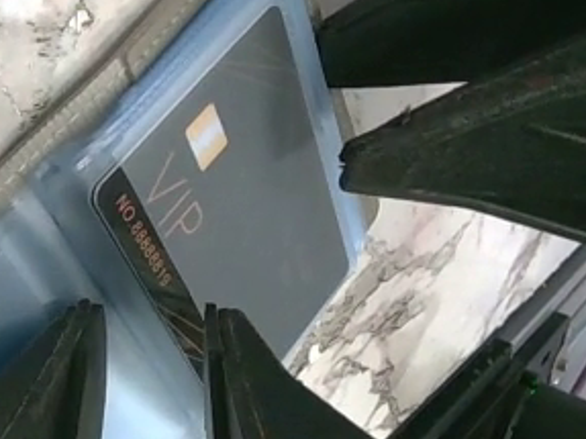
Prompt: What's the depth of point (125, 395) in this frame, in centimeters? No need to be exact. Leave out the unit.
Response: 16

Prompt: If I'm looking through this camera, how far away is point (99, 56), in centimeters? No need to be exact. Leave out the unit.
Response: 14

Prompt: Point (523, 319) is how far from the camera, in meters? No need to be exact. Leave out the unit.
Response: 0.48

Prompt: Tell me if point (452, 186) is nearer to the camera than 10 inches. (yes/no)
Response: Yes.

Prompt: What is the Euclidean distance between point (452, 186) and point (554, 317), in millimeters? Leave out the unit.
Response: 393

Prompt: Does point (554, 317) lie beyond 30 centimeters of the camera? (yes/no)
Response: Yes.

